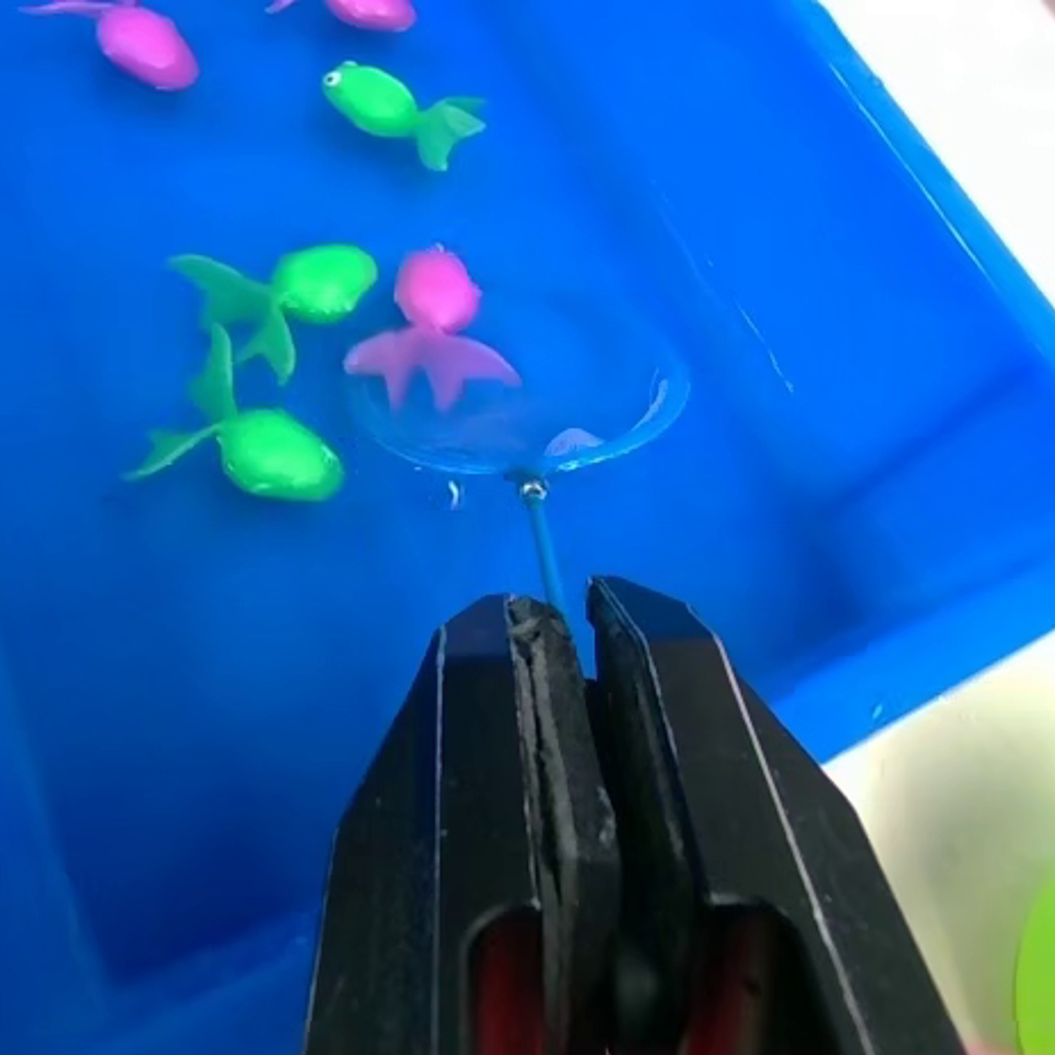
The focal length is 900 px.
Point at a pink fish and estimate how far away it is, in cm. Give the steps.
Pixel: (436, 295)
Opposite edges: (346, 372), (475, 314)
Span in the image = sqrt((475 - 346)^2 + (372 - 314)^2) = 141 px
Actual span: about 3.1 cm
Depth = focal length * actual span / span in the image = 900 * 3.1 / 141 = 19.8 cm
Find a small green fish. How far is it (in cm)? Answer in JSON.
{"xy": [272, 456], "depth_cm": 16.4}
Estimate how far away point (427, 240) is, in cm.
21.0
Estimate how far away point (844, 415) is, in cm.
20.2
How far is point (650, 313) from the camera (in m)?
0.22
